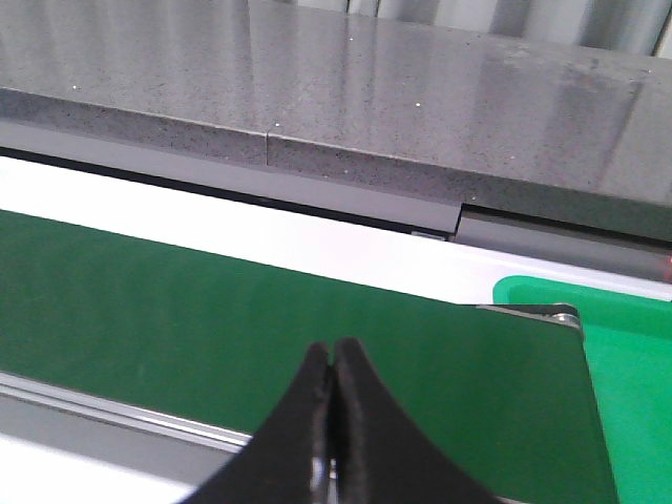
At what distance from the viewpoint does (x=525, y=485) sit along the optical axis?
0.280m

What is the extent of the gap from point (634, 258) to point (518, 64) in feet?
1.383

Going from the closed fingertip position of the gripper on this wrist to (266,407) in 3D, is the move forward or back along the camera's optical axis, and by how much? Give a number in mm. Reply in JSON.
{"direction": "forward", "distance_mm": 191}

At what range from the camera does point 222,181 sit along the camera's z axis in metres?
0.599

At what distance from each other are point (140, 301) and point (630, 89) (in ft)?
2.536

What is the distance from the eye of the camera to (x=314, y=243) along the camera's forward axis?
556 mm

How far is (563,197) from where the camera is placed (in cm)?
51.8

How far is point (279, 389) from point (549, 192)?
0.347 meters

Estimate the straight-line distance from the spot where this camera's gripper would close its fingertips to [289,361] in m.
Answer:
0.227

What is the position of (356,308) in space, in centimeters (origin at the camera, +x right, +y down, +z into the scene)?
(1.8, 5.0, 38.1)

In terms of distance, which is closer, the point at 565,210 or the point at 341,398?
the point at 341,398

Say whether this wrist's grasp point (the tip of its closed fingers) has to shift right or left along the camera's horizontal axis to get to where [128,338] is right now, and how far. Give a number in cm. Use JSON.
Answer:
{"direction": "left", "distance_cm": 13.6}

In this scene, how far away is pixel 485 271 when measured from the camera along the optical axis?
1.782 feet

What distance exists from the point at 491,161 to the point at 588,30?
62.2 centimetres

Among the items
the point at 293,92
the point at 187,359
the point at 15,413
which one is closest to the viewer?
the point at 187,359

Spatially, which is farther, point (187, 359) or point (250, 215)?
point (250, 215)

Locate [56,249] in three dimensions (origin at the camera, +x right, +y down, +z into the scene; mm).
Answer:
(-216, 7, 408)

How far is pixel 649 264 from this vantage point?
0.556 meters

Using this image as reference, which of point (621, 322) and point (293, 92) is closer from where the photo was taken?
point (621, 322)

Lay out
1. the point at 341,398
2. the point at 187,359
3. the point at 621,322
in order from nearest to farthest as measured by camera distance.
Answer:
1. the point at 341,398
2. the point at 187,359
3. the point at 621,322

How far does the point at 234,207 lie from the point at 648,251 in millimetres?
449

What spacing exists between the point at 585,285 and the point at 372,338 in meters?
0.294

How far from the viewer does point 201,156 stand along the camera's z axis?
1.909ft

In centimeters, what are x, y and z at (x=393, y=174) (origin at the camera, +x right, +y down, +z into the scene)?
(6.4, -6.8, 54.3)

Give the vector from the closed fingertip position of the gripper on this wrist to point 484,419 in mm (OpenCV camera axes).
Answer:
(88, 76, 196)

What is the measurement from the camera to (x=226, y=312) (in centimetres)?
36.7

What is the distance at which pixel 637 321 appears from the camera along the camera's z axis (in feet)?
1.564
